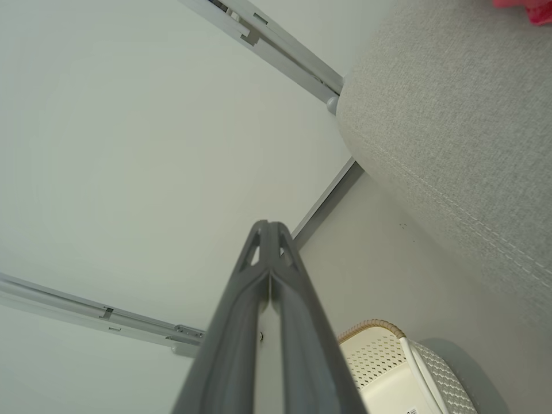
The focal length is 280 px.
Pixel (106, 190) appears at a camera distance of 0.758 m.
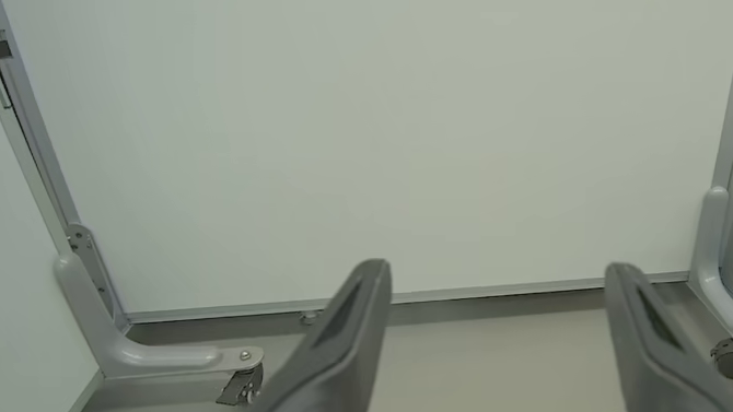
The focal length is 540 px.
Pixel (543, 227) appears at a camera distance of 0.810 m.
